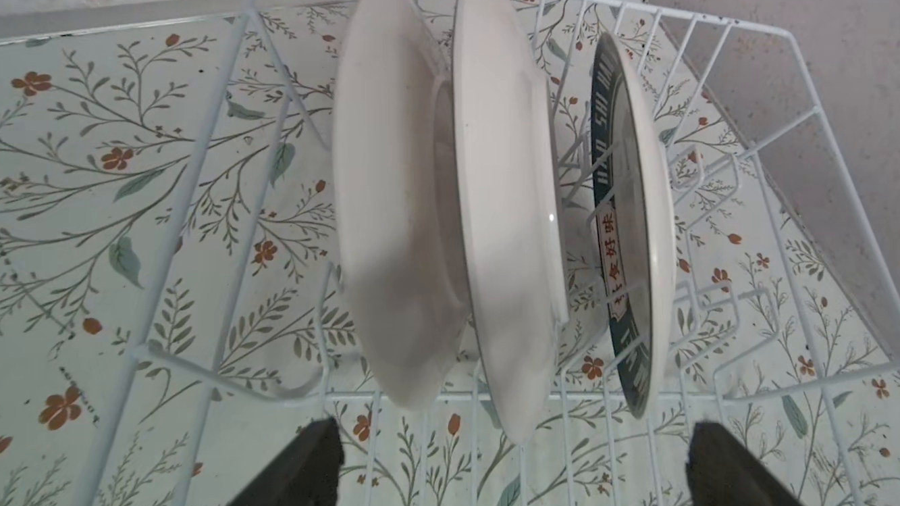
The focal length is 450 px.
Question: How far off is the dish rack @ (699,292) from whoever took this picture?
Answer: Close to 33.2 cm.

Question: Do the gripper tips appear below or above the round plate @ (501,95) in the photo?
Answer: The gripper tips appear below the round plate @ (501,95) in the photo.

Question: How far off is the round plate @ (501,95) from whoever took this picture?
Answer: Close to 14.5 cm.

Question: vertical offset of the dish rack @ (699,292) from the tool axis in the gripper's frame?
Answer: The gripper's vertical error to the dish rack @ (699,292), expressed in its own frame, is 12.4 cm down.

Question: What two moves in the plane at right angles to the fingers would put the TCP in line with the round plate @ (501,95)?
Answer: Move the gripper 0.3 cm left and 4.8 cm up.

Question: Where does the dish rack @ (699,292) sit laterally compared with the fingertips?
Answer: Around 13.7 cm right.

